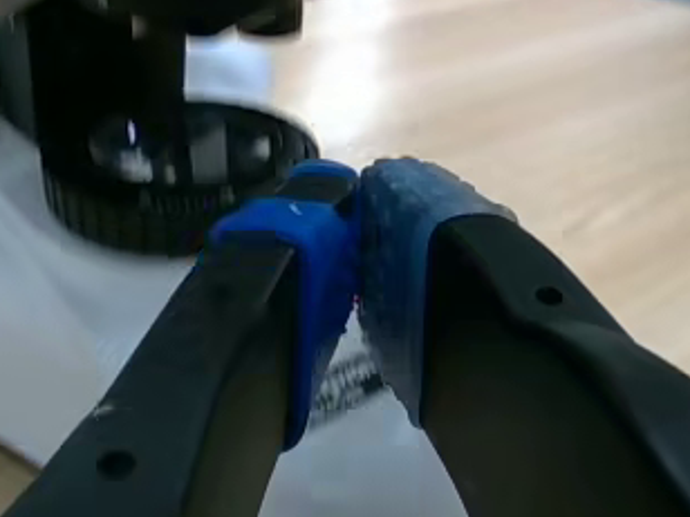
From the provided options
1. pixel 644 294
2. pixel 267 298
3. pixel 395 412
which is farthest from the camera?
pixel 644 294

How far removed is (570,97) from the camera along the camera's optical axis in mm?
482

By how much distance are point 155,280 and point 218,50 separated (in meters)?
0.179

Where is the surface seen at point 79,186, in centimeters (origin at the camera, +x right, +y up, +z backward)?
(-5.7, 1.5, -18.4)

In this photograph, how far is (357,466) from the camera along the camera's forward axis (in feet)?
0.562

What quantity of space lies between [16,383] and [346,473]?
0.080 meters

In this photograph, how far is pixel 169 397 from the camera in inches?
3.01

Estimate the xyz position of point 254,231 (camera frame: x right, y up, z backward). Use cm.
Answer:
(-1.1, 0.3, -10.6)

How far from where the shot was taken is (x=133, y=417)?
7.4 cm

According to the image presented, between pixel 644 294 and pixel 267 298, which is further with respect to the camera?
pixel 644 294

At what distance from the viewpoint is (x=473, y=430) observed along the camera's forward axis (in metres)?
0.102

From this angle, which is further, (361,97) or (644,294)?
(361,97)

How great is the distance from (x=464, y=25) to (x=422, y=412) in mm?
503

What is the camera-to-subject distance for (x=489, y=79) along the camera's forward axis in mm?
499

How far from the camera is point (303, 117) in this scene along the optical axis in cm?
43.5

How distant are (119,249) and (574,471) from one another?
124mm

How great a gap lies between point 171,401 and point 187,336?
1.0cm

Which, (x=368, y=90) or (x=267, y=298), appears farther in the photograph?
(x=368, y=90)

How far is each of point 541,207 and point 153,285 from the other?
0.748 feet

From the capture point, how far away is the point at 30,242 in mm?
193

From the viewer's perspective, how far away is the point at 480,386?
99 millimetres

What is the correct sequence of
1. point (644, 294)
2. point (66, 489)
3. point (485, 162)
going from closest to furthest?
point (66, 489)
point (644, 294)
point (485, 162)

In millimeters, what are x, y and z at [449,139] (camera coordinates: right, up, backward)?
(49, 57, -426)
